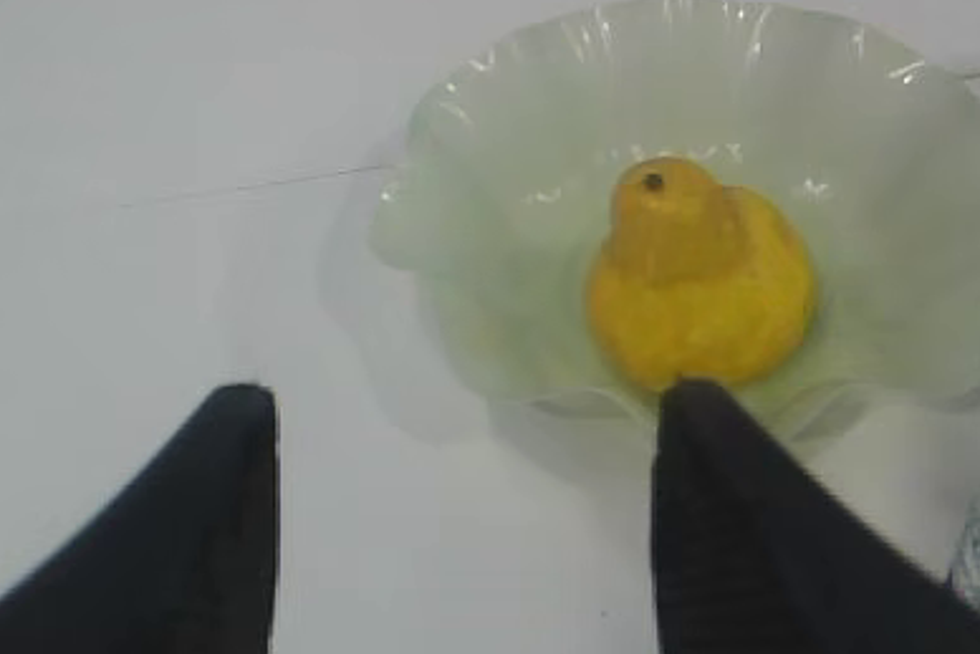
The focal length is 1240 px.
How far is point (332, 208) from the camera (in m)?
0.510
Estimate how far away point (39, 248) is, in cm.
50.9
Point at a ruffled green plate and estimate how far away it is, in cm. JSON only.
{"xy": [503, 122], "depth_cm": 48.3}
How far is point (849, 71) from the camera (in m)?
0.472
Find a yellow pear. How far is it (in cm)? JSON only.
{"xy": [698, 286], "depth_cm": 38.3}
